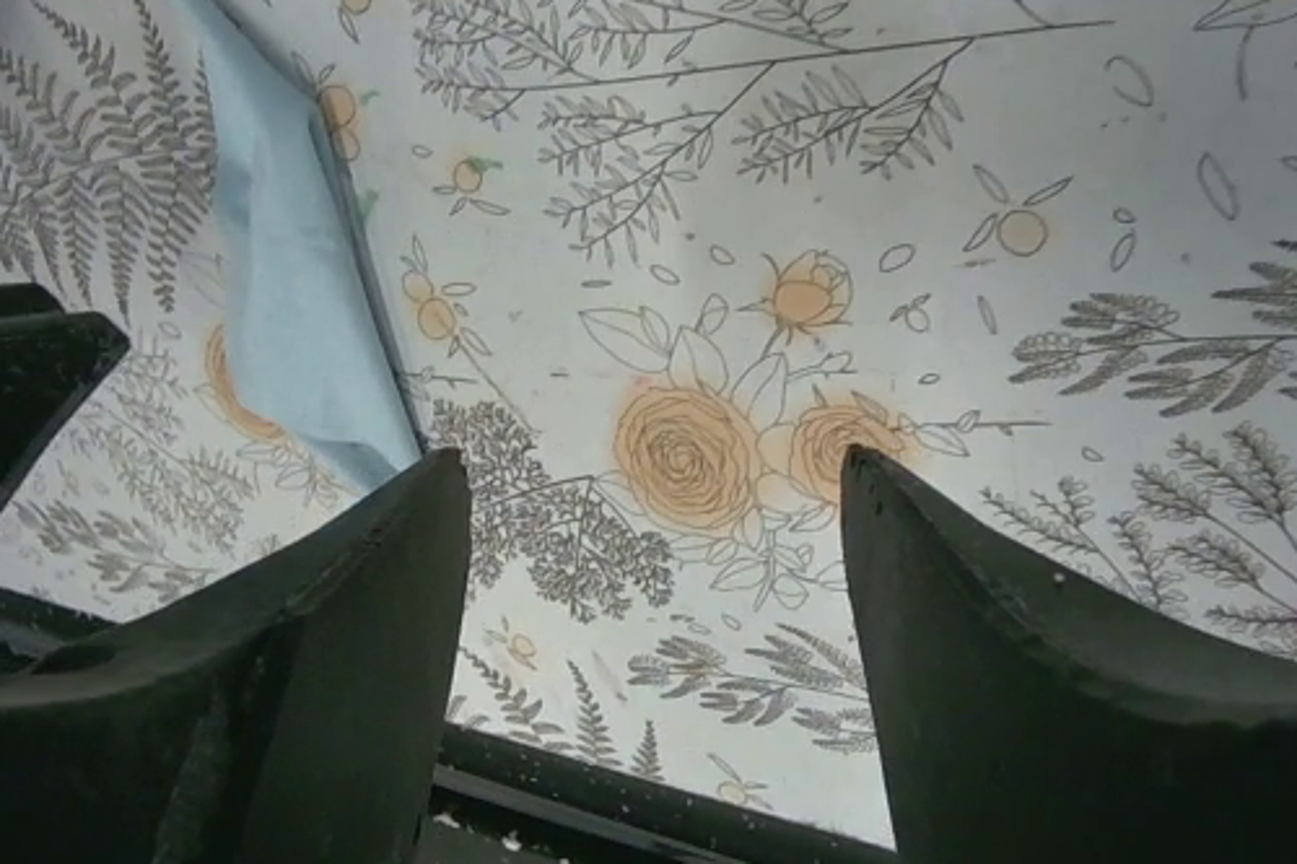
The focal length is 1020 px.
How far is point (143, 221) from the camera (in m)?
0.312
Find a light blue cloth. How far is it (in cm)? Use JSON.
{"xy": [302, 333], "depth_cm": 28.0}
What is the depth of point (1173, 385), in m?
0.197
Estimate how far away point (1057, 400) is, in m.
0.208
